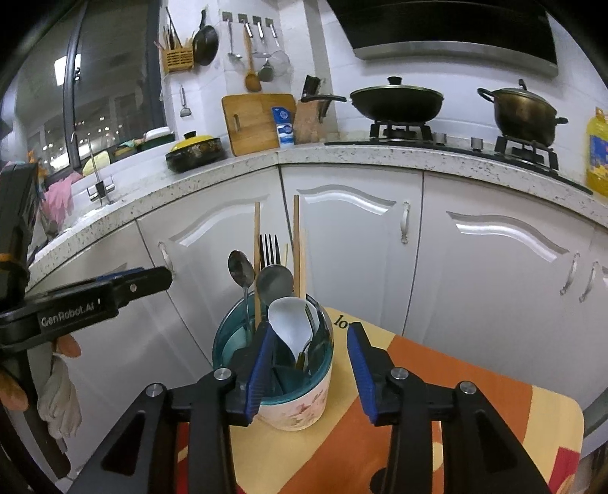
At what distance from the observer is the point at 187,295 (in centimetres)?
59.7

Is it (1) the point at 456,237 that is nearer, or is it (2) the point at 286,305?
(2) the point at 286,305

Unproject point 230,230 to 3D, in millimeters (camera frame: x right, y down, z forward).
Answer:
(-218, -114, 653)

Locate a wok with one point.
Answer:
[395, 101]

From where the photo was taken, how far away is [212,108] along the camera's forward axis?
2.767 ft

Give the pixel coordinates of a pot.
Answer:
(524, 110)

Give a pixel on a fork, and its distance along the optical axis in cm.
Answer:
(269,249), 24.4 cm

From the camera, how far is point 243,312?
0.252m

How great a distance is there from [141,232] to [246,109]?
704 millimetres

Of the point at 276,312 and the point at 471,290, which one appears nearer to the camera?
the point at 276,312

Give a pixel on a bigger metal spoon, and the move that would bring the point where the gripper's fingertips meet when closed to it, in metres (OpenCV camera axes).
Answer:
(274, 281), offset (-0.033, -0.024, 0.111)

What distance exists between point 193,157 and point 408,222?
79.1 centimetres

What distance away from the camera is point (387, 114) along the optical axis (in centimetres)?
59.2

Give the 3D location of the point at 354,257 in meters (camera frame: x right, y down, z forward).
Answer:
(0.148, -0.037, 0.702)

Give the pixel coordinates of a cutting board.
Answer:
[255, 122]

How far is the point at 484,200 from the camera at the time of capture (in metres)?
0.369

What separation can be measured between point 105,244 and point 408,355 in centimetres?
63.7

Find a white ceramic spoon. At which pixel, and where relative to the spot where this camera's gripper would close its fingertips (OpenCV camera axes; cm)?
(291,323), offset (-1.6, 2.0, 11.2)

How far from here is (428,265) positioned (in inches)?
21.36

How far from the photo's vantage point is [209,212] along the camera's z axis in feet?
1.899

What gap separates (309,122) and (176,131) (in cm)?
63.6

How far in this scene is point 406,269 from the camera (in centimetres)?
59.5

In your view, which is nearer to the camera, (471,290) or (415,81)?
(471,290)
